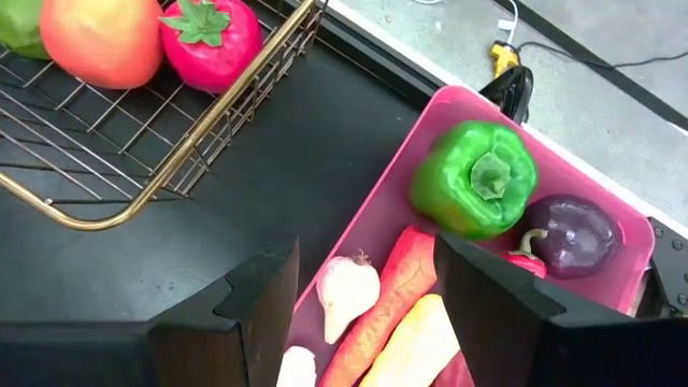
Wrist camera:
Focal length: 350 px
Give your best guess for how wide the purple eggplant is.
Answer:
6 cm
